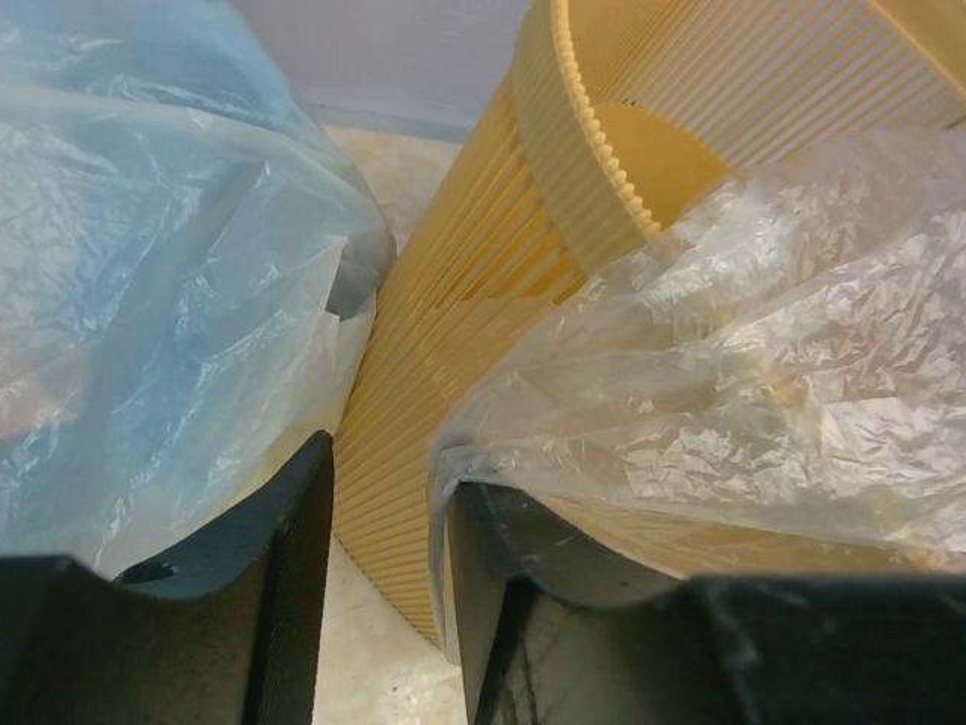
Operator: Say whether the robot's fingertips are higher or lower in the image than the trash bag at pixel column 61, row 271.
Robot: The robot's fingertips are lower in the image.
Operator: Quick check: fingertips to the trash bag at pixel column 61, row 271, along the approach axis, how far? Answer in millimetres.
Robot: That'd be 64mm.
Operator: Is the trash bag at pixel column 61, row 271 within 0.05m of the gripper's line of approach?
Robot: nope
